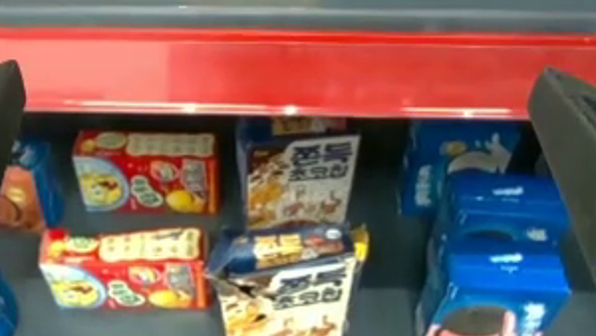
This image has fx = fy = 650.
Which is the closer of the two, the point at (571,54) or the point at (410,203)? -> Closer: the point at (571,54)
How far is it from the point at (58,183) over to the point at (523,4)? Give it in cm. -> It's about 51.9 centimeters.
is the point at (422,255) nearer to camera compared to the point at (523,4)
Write 1 for yes and 0 for no. -> 0
Now find how far the point at (571,54) is from the point at (62,130). Give it in cm. -> Just about 54.5 centimeters.
Camera-to-point at (471,291) range? Give it in cm. -> 54.1 centimeters.
Could you work out the distance between the point at (422,255) and the point at (471,291)? Give it in cm. -> Straight line: 15.4 centimeters.
Please tell me the depth of the point at (58,183) as seen from the camera. Give it in cm. -> Around 67.6 centimeters.
what depth is the point at (62,130) at
Give it in cm. -> 69.7 centimeters.
